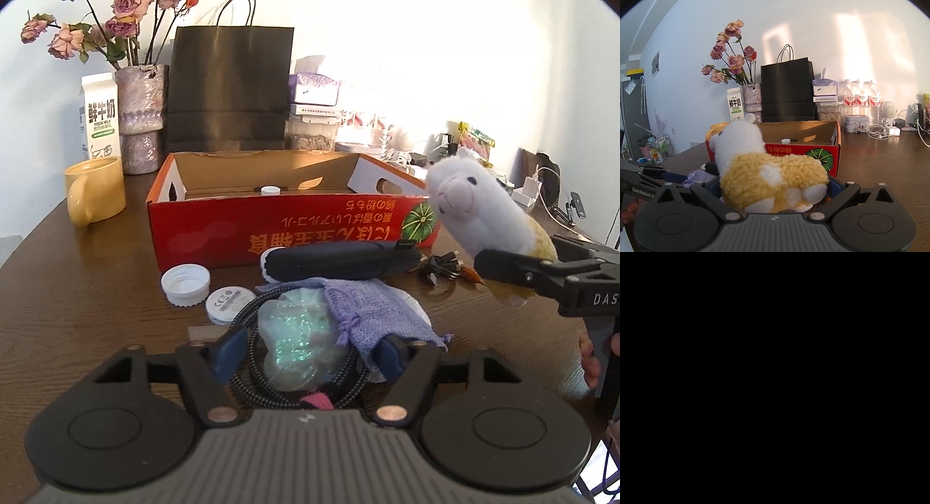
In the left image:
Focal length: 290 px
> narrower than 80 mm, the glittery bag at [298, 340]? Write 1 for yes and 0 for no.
1
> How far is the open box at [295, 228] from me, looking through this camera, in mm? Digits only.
268
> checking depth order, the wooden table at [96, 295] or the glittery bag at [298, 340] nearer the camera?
glittery bag
